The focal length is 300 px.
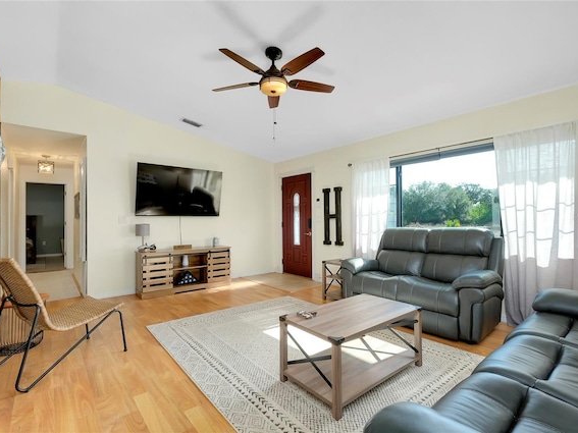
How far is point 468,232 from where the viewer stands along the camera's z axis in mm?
3378

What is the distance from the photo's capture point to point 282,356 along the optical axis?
2.08m

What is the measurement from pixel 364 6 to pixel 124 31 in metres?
2.24

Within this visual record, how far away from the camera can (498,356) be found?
5.15 feet

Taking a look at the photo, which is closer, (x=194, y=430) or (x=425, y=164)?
(x=194, y=430)

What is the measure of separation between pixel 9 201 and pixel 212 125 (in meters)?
3.95

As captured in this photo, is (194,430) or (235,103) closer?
(194,430)

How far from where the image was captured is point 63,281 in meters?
5.50

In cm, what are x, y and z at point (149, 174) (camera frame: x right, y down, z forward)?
(-219, -65, 462)

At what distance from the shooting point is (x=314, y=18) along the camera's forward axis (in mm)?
2476

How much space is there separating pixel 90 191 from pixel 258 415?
13.1ft

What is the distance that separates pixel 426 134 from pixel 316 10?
7.78ft

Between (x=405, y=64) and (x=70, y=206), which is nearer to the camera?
(x=405, y=64)

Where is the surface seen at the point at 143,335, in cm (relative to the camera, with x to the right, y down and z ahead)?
(-145, 118, 293)

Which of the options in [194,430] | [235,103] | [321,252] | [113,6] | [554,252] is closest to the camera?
[194,430]

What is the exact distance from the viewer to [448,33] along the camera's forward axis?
2461 mm

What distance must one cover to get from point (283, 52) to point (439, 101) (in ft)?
6.21

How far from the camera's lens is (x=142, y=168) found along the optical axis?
14.9 ft

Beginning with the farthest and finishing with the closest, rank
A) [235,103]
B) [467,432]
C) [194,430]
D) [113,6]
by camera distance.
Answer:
[235,103] > [113,6] > [194,430] > [467,432]

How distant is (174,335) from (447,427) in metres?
2.67

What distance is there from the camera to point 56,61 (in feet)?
11.2

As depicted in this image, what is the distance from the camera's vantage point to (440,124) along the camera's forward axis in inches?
154

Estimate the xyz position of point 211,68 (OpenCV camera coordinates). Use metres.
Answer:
(-0.86, -1.64, 3.29)
